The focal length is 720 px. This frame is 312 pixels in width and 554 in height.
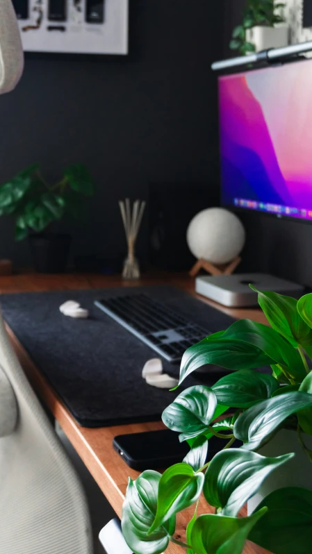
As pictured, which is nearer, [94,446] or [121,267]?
[94,446]

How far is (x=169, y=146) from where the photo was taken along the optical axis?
237 cm

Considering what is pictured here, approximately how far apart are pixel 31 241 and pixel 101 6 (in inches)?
29.8

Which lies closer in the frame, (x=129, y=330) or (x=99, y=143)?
(x=129, y=330)

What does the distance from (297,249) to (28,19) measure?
106 centimetres

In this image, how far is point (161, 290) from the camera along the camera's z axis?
1.86 metres

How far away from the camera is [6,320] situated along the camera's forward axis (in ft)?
4.93

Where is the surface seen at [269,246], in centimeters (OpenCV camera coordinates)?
(34, -9, 214)

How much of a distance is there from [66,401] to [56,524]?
194 mm

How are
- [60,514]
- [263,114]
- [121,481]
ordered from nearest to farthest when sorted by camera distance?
[121,481] < [60,514] < [263,114]

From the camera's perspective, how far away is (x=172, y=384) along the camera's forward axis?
1061 millimetres

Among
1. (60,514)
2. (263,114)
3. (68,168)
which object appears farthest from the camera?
(68,168)

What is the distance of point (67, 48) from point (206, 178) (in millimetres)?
617

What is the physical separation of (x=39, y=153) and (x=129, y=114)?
1.04 feet

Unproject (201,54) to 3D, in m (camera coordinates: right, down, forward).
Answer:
(0.15, -0.73, 2.37)

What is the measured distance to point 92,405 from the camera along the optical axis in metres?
1.00

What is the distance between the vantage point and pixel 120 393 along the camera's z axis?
3.43 feet

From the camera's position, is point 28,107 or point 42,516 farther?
point 28,107

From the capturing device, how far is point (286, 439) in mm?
569

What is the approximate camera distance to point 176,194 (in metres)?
2.18

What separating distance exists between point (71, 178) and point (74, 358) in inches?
38.7

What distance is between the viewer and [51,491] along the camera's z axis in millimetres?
1065

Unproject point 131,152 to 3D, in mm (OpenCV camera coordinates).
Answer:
(-79, -405, 2341)
